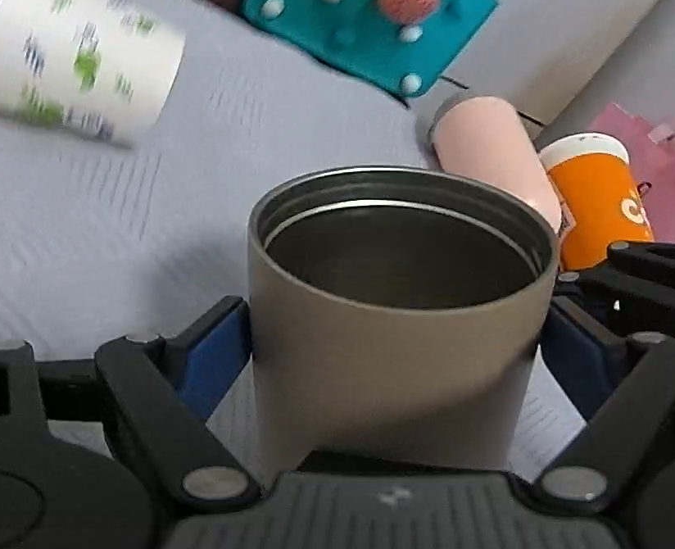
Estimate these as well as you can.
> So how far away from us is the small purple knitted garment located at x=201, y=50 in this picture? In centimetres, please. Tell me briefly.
I don't see a small purple knitted garment.
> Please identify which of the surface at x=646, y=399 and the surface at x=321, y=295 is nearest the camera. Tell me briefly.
Pretty sure it's the surface at x=646, y=399.
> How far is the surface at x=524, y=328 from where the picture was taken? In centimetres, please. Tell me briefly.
It's about 12.2 centimetres away.
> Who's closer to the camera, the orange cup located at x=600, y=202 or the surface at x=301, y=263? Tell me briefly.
The surface at x=301, y=263, I think.
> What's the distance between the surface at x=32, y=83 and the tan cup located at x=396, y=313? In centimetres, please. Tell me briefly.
Somewhere around 17.0 centimetres.
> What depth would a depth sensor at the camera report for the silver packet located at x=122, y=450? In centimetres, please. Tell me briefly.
I can't find the silver packet in this picture.
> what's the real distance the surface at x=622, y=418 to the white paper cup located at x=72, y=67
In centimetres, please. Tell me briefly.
Looks like 20.9 centimetres.
